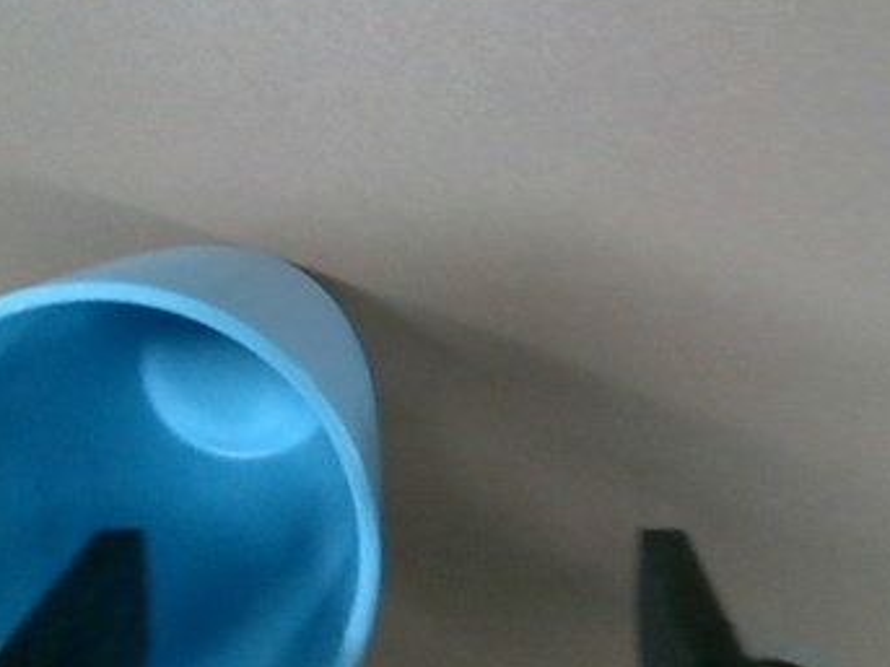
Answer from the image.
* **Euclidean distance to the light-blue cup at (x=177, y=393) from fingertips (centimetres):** 9
